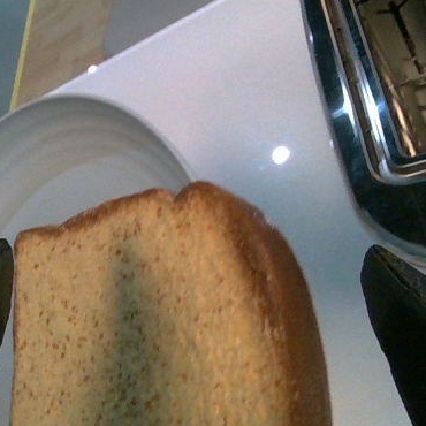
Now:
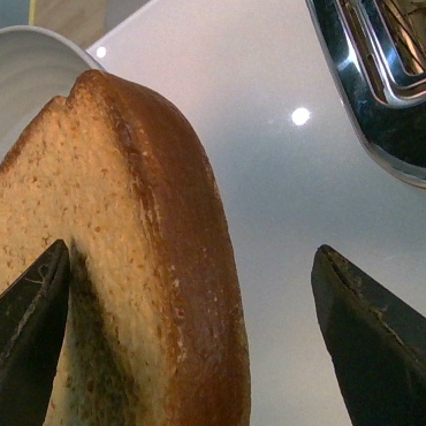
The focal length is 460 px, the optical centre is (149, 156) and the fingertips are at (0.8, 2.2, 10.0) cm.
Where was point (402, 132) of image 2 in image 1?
[393, 208]
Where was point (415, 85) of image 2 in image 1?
[408, 166]
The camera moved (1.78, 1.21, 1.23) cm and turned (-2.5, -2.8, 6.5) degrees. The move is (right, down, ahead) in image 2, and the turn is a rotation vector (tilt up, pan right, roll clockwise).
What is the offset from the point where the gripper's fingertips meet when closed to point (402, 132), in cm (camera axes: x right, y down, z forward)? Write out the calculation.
Same point in image 1: (393, 208)
Lens distortion: small
Corrected for the turn = (393, 208) rotated by (2.5, 2.8, -6.5) degrees = (425, 159)
Parallax in y = 159 - 132 = 27 px
Pixels from centre = 159 - 156 = 3 px
Depth = (focal length * move down - pixels from centre * move ahead) / parallax = (460 * 1.21 - 3 * 1.23) / 27 = (556.6 - 3.69) / 27 = 552.91 / 27 = 20.5 cm
Right of the camera = (x - centre x) * depth / focal length = (402 - 149) * 20.5 / 460 = 11.3 cm
Down from the camera = (y - centre y) * depth / focal length = (132 - 156) * 20.5 / 460 = -1.1 cm
Offset = (right, down, depth) - fingertips = (11.3, -1.1, 20.5) - (0.8, 2.2, 10.0) = (10.5, -3.3, 10.5) cm
Is that point where the fingertips would close? no
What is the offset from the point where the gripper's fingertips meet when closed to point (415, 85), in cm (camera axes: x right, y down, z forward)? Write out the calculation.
Same point in image 1: (408, 166)
Lens distortion: small
Corrected for the turn = (408, 166) rotated by (2.5, 2.8, -6.5) degrees = (437, 114)
Parallax in y = 114 - 85 = 29 px
Pixels from centre = 114 - 156 = -42 px
Depth = (focal length * move down - pixels from centre * move ahead) / parallax = (460 * 1.21 - (-42) * 1.23) / 29 = (556.6 - (-51.66)) / 29 = 608.26 / 29 = 21.0 cm
Right of the camera: about 12.3 cm
Down from the camera: about -3.2 cm
Offset = (right, down, depth) - fingertips = (12.3, -3.2, 21.0) - (0.8, 2.2, 10.0) = (11.5, -5.4, 11.0) cm
Is that point where the fingertips would close? no
